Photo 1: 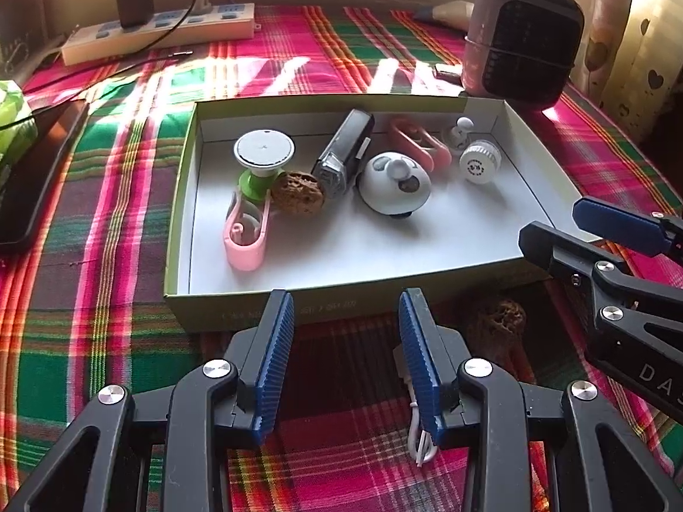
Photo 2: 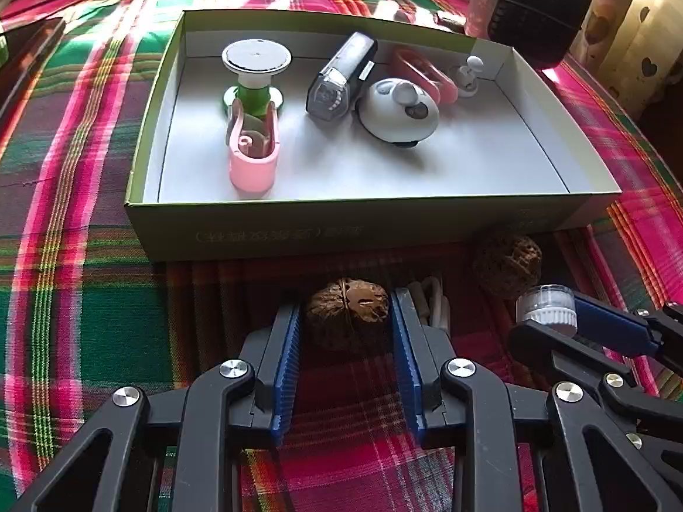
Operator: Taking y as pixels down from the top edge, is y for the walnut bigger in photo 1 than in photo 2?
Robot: no
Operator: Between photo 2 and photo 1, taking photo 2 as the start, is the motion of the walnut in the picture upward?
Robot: yes
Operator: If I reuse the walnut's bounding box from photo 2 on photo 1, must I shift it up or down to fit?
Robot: up
